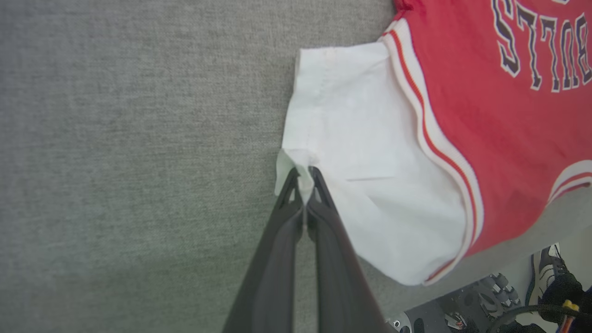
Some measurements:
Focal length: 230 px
What's the depth to the surface at (x=175, y=256)?
=> 4.0 in or so.
Give me the depth of the surface at (x=302, y=124).
=> Roughly 4.4 in from the viewpoint.
Less than 5.7 in between the lens and the surface at (x=150, y=65)? True or false?
=> true
In the actual world, the surface at (x=150, y=65) is how far from the surface at (x=175, y=256)?
=> That's roughly 3.3 in.
